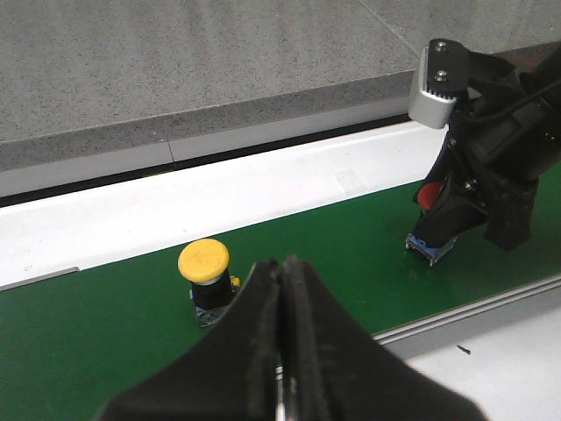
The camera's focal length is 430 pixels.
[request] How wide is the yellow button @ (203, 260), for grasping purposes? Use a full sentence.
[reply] The span of the yellow button @ (203, 260) from edge to edge is 3.5 cm.
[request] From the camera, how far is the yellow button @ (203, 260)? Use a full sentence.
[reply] From the look of it, the yellow button @ (203, 260) is 29.8 cm from the camera.
